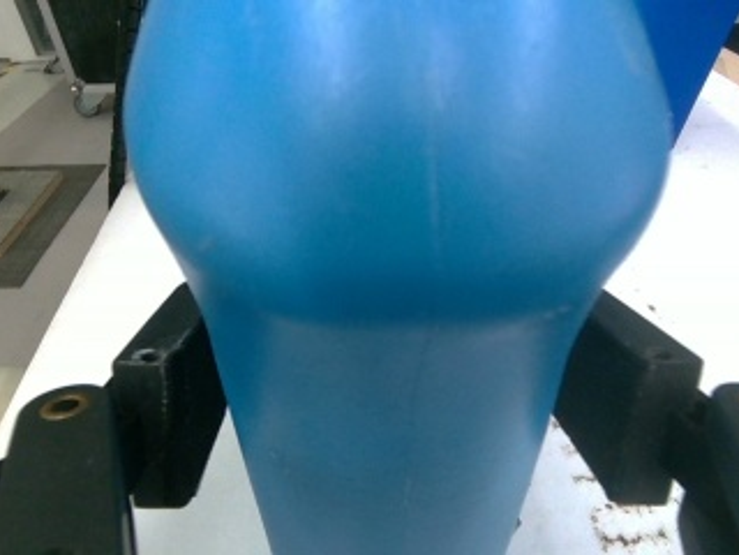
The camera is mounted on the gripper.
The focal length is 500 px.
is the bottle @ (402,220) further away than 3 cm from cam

Yes

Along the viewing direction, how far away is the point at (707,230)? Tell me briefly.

Its depth is about 29.7 cm.

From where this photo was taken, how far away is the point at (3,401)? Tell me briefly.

Close to 33.7 cm.

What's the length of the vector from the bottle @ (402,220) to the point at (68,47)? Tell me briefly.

Approximately 214.9 cm.

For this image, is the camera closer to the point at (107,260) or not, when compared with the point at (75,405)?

No

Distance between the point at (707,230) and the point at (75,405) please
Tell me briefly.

Around 33.1 cm.

